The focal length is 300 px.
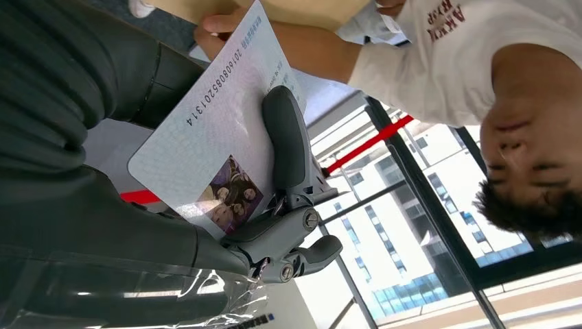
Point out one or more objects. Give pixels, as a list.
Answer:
- ID card [215, 130]

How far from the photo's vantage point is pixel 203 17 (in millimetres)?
429
